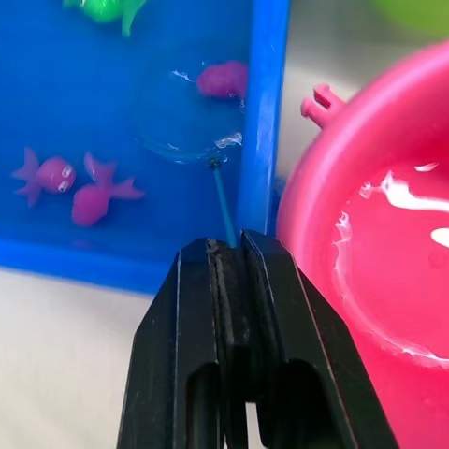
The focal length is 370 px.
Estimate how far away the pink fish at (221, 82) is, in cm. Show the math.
Physical span ≈ 1.6 cm
Edge pixels: (219, 97), (224, 63)
Span in the image = √((224 - 219)² + (97 - 63)²) = 34 px
Depth = focal length · physical span / span in the image = 370 · 1.6 / 34 = 17.4 cm
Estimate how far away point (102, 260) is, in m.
0.105
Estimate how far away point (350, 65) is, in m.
0.167
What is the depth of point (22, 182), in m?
0.200
